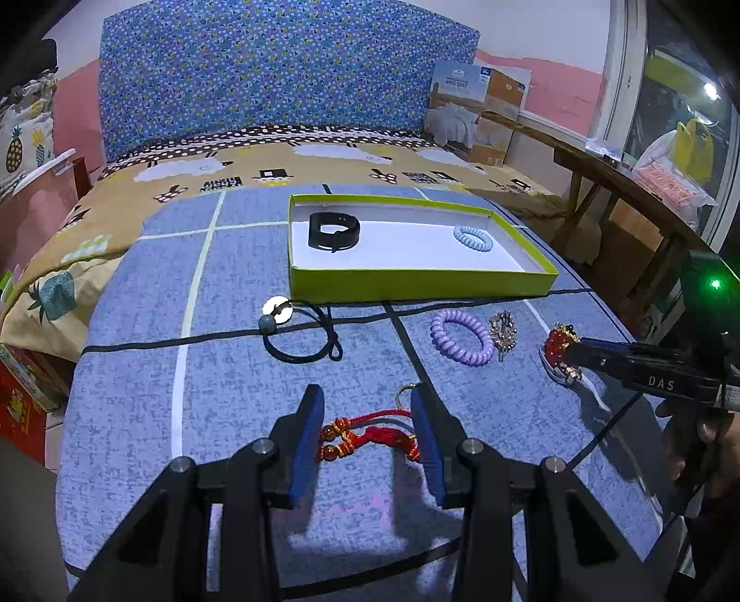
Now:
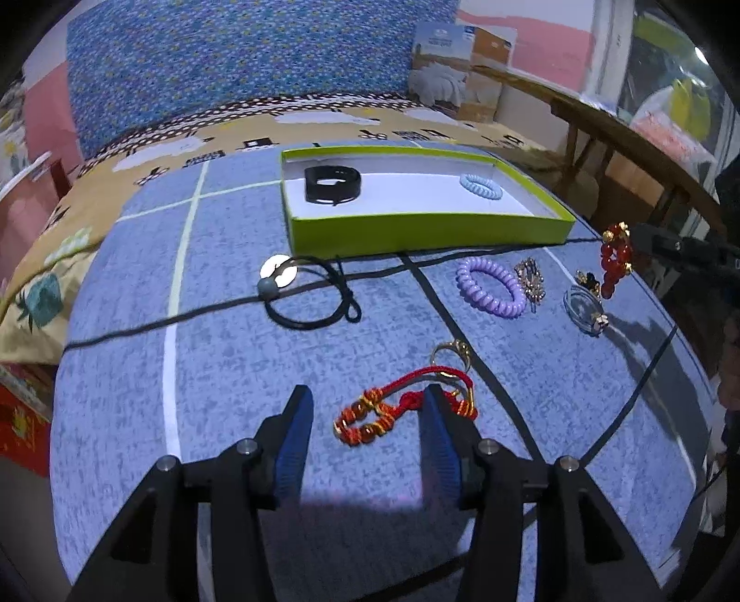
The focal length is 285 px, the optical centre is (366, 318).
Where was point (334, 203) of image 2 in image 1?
[333, 249]
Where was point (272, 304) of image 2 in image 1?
[269, 338]
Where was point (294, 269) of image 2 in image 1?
[291, 310]
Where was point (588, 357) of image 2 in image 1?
[549, 404]
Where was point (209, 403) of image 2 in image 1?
[210, 413]
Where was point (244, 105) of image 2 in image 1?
[264, 131]
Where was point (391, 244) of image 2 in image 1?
[377, 293]
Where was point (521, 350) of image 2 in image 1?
[480, 395]
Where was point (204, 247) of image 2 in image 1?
[216, 279]
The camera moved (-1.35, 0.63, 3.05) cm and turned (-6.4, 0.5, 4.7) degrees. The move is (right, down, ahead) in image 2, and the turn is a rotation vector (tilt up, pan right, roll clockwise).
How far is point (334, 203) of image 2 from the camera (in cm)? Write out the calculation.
In image 1: (333, 249)
Lens distortion: too large to triangulate
Depth by eye ≈ 23.1 cm
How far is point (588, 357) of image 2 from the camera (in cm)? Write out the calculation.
In image 1: (549, 404)
Lens distortion: too large to triangulate
Depth by eye ≈ 15.3 cm
